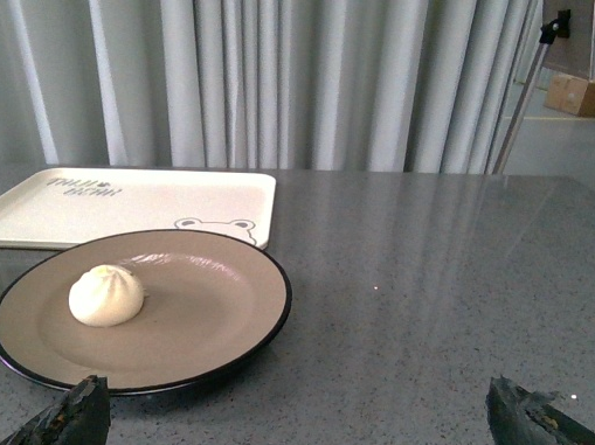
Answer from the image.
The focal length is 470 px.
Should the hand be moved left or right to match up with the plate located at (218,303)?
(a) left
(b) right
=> (a) left
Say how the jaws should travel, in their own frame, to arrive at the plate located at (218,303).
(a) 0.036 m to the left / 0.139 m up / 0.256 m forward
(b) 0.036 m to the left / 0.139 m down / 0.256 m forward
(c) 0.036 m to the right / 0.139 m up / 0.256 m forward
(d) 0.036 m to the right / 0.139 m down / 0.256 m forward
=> (b) 0.036 m to the left / 0.139 m down / 0.256 m forward
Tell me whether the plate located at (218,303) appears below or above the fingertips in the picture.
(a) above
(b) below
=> (a) above
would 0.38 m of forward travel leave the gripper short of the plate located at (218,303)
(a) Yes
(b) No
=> (b) No
